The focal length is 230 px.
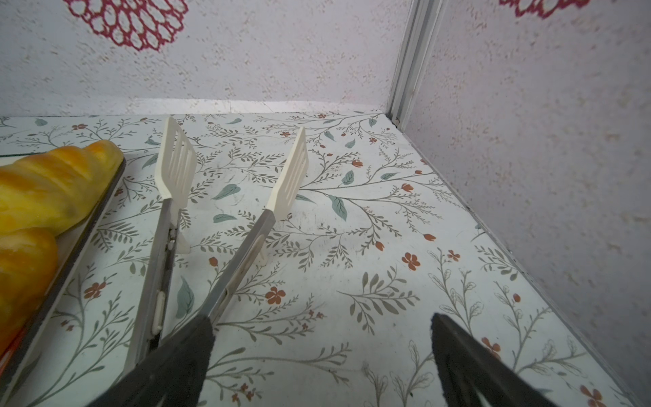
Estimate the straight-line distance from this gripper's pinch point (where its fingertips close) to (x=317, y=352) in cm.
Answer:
8.2

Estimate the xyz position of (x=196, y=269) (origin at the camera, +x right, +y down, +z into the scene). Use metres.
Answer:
(-0.109, 0.057, 0.195)

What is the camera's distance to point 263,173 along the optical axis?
0.294 metres

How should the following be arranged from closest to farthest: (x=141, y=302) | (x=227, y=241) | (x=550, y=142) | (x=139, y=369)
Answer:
1. (x=139, y=369)
2. (x=141, y=302)
3. (x=227, y=241)
4. (x=550, y=142)

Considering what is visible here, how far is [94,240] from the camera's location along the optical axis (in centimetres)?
20.6

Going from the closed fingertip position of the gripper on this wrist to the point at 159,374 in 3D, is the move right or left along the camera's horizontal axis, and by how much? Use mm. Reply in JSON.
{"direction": "left", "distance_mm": 47}

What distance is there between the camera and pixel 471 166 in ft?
1.130

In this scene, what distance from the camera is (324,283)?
0.641 ft

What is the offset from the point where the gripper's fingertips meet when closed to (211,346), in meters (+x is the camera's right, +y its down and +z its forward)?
(-0.048, 0.010, 0.005)

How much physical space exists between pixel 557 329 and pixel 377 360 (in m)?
0.153

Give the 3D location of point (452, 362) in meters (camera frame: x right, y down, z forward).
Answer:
(0.047, 0.056, 0.082)

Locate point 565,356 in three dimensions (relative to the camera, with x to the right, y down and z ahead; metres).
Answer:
(0.181, 0.111, 0.169)

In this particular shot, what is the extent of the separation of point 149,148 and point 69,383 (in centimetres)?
25.8

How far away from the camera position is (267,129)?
37.5 centimetres

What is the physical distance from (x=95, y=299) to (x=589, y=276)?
0.434 meters

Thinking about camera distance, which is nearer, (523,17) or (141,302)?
(141,302)

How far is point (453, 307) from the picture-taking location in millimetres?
189

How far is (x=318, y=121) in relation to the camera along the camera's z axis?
16.07 inches

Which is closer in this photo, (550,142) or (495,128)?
(550,142)

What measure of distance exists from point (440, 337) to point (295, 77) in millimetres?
447

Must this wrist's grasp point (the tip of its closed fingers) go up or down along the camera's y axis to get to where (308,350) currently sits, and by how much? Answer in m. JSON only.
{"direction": "down", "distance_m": 0.050}

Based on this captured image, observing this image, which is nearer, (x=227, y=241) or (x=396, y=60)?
(x=227, y=241)

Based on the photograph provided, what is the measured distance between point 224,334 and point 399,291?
0.141m

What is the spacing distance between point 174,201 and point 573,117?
15.26 inches

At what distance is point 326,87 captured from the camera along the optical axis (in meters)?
0.457

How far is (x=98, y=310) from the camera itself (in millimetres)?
166

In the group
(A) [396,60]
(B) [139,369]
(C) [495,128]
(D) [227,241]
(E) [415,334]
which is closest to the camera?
(B) [139,369]
